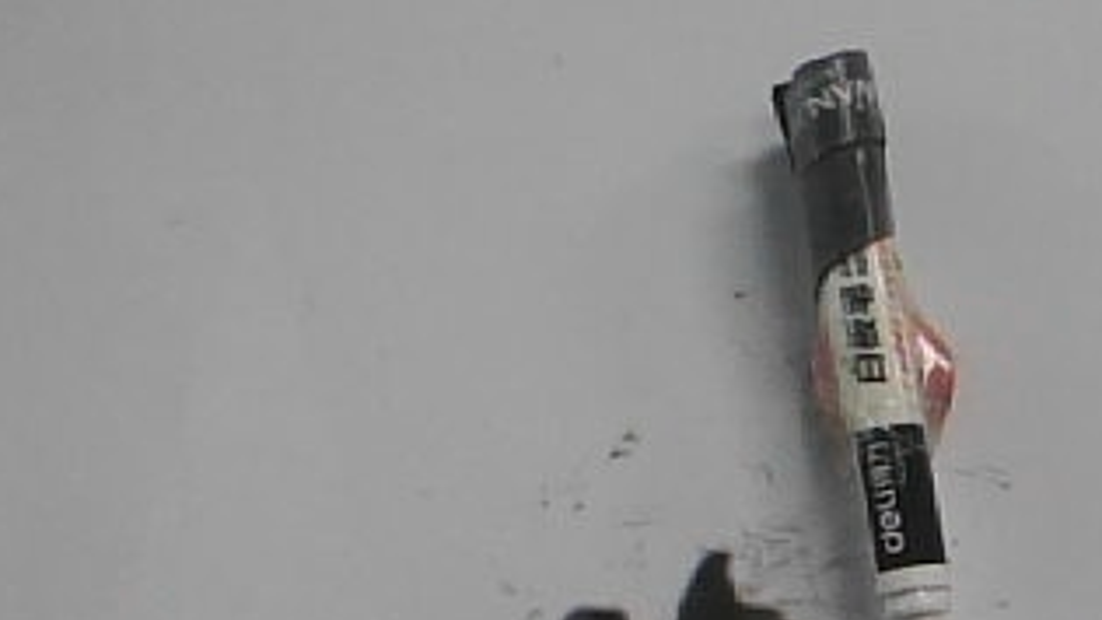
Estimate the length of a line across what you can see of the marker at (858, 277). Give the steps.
Real size ~ 11.3 cm
Edges: (800, 67), (950, 607)
Size in pixels = sqrt((950 - 800)**2 + (607 - 67)**2) = 560 px
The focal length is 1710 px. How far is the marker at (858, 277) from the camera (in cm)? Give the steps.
Depth = focal length * real size / size in pixels = 1710 * 11.3 / 560 = 34.5 cm
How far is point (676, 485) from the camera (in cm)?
36.1
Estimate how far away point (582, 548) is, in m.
0.36
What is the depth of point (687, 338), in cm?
37.0
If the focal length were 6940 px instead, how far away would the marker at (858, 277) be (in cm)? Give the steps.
Depth = focal length * real size / size in pixels = 6940 * 11.3 / 560 = 140.0 cm
